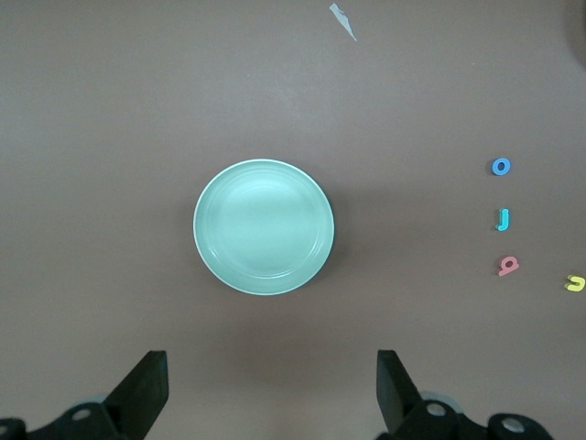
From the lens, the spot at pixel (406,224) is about 523 millimeters away.
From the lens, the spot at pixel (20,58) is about 466 millimeters away.
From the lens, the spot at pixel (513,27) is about 461 millimeters away.
